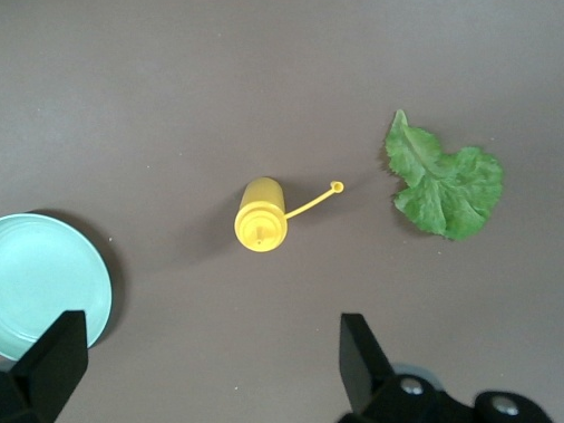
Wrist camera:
After swapping the leaf with the yellow squeeze bottle at pixel column 261, row 220, is the leaf on the right or left side of the yellow squeeze bottle at pixel column 261, row 220, as seen by the camera?
Answer:
Left
Which is nearer the right edge of the frame, the leaf or the yellow squeeze bottle at pixel column 261, row 220?
Answer:
The leaf
